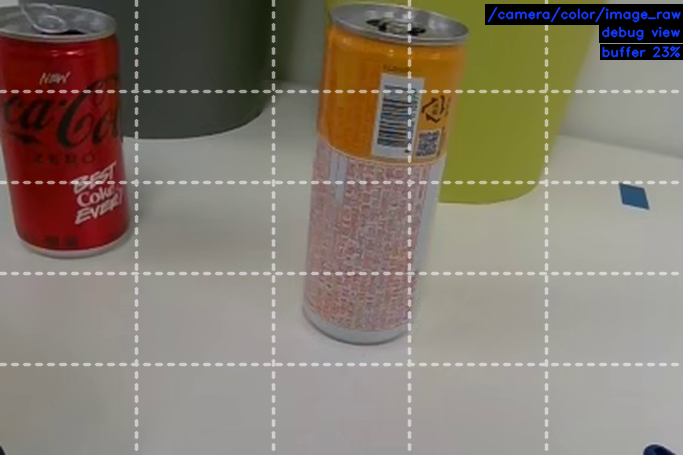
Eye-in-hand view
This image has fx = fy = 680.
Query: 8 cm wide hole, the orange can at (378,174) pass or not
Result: Yes
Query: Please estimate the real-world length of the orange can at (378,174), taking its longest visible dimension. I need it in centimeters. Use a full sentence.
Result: Along its longest axis, the orange can at (378,174) measures 13.9 cm.
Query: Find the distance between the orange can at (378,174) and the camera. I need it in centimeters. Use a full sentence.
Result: Measured from the camera, the orange can at (378,174) is 25.1 cm away.
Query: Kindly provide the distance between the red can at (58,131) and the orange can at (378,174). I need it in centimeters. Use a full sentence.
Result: From the red can at (58,131) to the orange can at (378,174) it is 14.3 cm.
